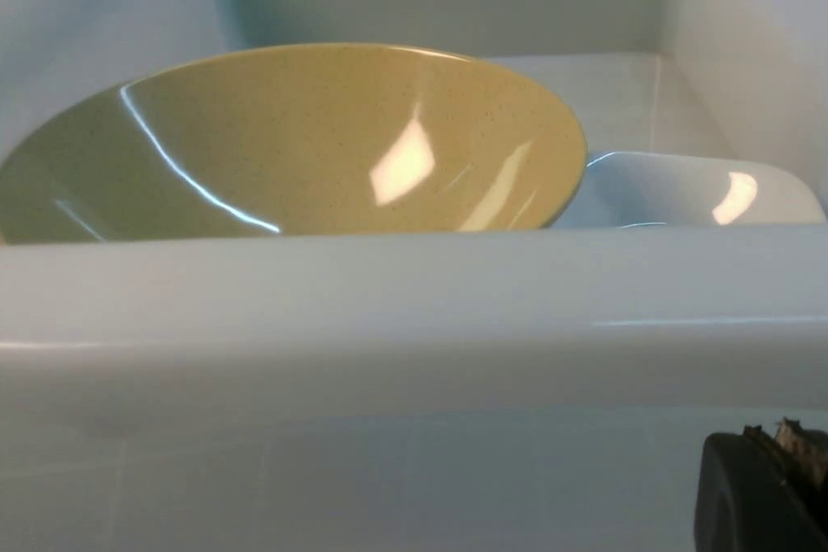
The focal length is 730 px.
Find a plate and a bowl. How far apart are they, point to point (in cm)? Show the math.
Plate: pixel (697, 191), depth ≈ 37.5 cm
Bowl: pixel (290, 146), depth ≈ 37.0 cm
Gap across the image ≈ 20.7 cm
Depth gap = 37.5 - 37.0 = 0.5 cm
Straight-line distance = √(gap across the image² + depth gap²) = √(20.7² + 0.5²) = 20.7 cm
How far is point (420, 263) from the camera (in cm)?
13.5
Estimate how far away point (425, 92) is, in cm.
37.4
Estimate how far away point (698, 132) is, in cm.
48.3
